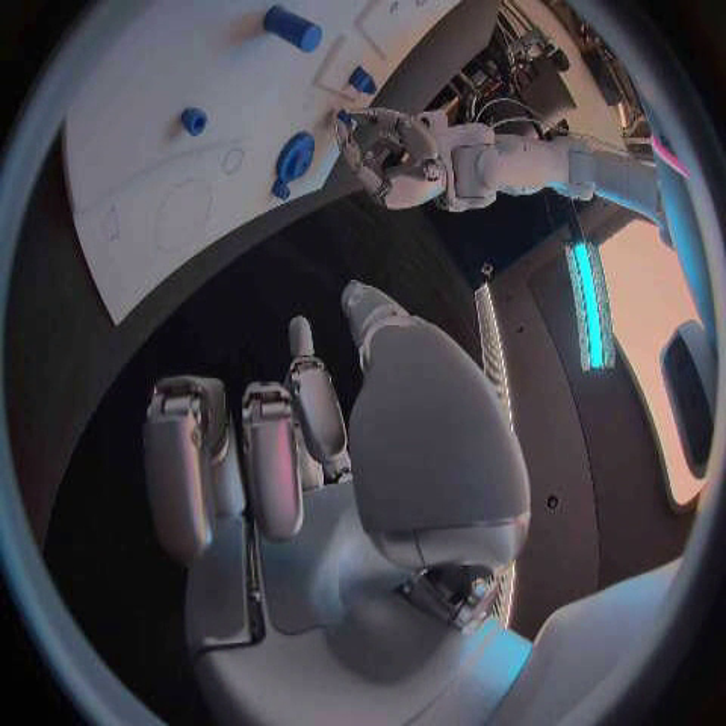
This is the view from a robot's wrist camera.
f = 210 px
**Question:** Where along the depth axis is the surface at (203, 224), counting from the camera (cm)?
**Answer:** 15.9cm

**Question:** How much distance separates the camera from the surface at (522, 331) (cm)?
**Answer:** 187.6cm

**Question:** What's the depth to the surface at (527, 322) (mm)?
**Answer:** 1852mm

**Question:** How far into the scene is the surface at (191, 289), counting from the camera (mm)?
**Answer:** 225mm

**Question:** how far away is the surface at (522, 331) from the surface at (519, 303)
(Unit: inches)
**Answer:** 15.8in

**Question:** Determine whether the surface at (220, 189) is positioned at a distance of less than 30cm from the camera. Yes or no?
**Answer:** Yes

